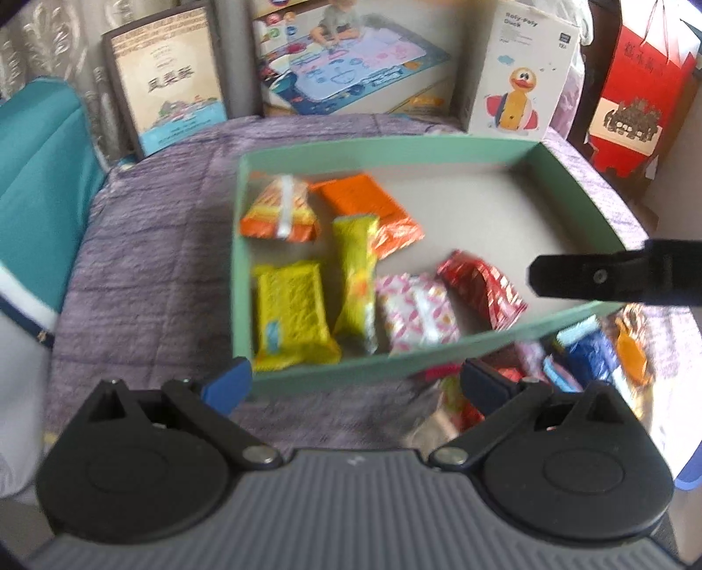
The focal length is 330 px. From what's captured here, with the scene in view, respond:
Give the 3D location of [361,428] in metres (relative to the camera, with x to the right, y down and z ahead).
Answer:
(0.005, 0.104, 0.217)

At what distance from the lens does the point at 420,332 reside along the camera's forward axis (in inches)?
9.64

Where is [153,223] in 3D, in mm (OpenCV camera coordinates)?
(-235, -69, 327)

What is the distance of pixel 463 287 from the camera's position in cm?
26.8

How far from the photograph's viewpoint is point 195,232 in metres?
0.32

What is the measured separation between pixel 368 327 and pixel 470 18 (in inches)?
18.07

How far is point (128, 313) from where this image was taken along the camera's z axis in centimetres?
26.2

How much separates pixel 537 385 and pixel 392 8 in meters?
0.47

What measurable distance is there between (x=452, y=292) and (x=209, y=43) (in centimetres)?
46.7

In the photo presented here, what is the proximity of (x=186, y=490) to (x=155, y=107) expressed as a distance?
49.8cm

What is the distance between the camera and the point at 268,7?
0.31 m

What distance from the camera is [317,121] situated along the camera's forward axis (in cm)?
44.7

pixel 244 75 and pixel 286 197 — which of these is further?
pixel 244 75

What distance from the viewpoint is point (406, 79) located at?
430mm

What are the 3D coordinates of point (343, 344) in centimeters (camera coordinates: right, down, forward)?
(-0.8, 4.8, 24.9)

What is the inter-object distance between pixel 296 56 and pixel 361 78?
0.341 ft

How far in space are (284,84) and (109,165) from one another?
305mm

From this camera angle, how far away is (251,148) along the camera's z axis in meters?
0.41

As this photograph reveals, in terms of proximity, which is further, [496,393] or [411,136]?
[411,136]

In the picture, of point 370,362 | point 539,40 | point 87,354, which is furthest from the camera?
point 539,40

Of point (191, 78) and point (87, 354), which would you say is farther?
point (191, 78)

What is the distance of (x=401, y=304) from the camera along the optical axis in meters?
0.26

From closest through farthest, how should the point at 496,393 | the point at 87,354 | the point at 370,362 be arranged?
the point at 496,393 < the point at 370,362 < the point at 87,354
